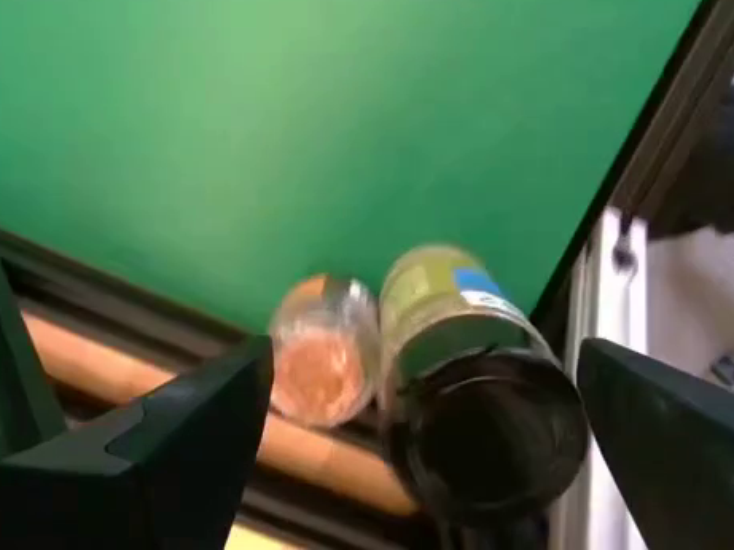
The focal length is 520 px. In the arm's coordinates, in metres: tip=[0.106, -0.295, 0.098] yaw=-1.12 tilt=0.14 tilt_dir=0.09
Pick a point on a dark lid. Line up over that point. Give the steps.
Dark lid: at (473, 377)
Spot straight below the gripper: (377, 261)
Error right in the image ≈ 0.014 m
Error up in the image ≈ -0.006 m
Image right, in the arm's axes = (cos(yaw), sin(yaw)) = (cos(-1.12), sin(-1.12)) = (0.436, -0.900)
Image up, in the arm's axes = (-sin(yaw), cos(yaw)) = (0.900, 0.436)
Move = error right * image right + error up * image up = 0.014 * (0.436, -0.900) + (-0.006) * (0.900, 0.436) = (0.001, -0.015) m
Goal = tip + move = (0.106, -0.295) + (0.001, -0.015) = (0.107, -0.310) m
Length of the move = sqrt(0.001^2 + (-0.015)^2) = 0.015 m
Lined up already (within 0.02 m)? 0.015 < 0.02, so yes
